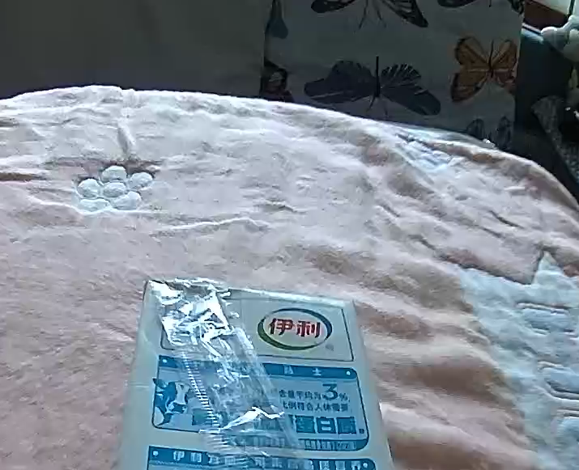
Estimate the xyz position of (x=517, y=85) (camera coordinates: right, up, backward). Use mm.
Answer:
(552, 400, -1107)

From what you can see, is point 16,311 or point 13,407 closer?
point 13,407

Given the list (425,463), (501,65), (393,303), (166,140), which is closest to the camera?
(425,463)

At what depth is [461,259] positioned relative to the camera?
0.26 m

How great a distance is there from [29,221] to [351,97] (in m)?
0.81

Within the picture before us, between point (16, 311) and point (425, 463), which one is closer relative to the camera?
point (425, 463)

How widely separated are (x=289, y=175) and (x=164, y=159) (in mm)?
72

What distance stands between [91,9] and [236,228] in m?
0.80

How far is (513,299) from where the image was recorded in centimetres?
24.6

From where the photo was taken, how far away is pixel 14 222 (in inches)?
8.72

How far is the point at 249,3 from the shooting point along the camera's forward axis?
0.88 meters

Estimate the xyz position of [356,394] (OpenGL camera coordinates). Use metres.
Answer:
(0.018, -0.041, -0.124)

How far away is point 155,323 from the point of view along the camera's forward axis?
13.0 cm

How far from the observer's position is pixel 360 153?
12.84 inches

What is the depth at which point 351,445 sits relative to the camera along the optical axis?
111mm

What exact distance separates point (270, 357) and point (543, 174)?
0.33 m

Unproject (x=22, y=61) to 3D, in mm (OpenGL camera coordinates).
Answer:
(-491, 371, -830)

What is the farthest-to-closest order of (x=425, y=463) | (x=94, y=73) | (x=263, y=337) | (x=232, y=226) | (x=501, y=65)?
(x=501, y=65) > (x=94, y=73) > (x=232, y=226) > (x=425, y=463) > (x=263, y=337)

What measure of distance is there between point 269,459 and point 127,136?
24.7 cm

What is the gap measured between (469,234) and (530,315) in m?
0.06

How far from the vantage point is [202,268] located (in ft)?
0.70

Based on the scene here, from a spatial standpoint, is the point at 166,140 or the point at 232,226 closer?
the point at 232,226

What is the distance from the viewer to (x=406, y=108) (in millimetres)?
967
